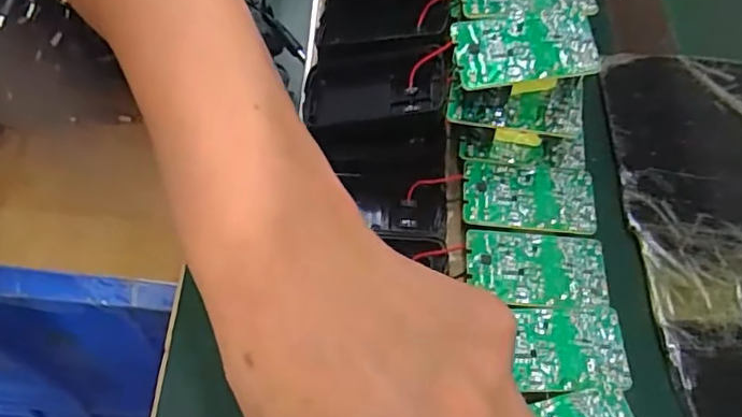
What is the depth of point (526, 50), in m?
0.271
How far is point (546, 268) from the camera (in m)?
0.272
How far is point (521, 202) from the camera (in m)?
0.289
